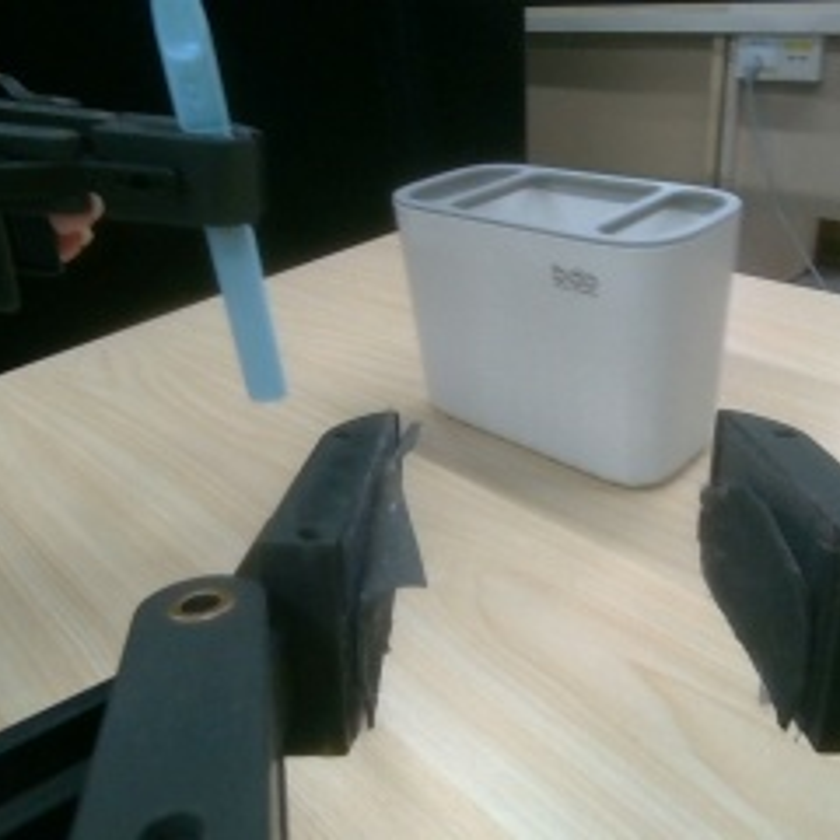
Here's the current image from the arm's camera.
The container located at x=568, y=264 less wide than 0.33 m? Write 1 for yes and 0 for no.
1

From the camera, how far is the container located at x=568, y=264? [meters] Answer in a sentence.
I'd say 0.286 m.

